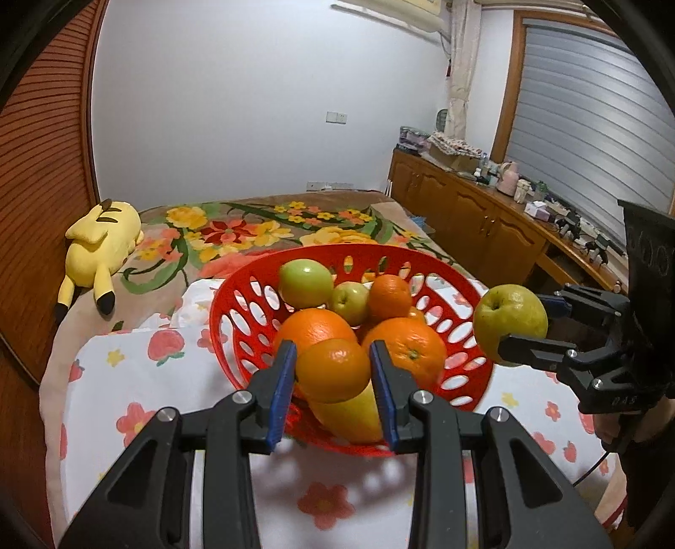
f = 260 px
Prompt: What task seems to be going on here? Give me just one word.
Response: Sorting

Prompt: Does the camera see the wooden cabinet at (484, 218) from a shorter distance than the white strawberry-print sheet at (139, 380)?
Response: No

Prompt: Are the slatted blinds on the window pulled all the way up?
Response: No, the blinds are down over the window.

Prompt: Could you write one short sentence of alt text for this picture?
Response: Two black grippers handle fruit around a red plastic basket on a bed, with a yellow plush toy in the background.

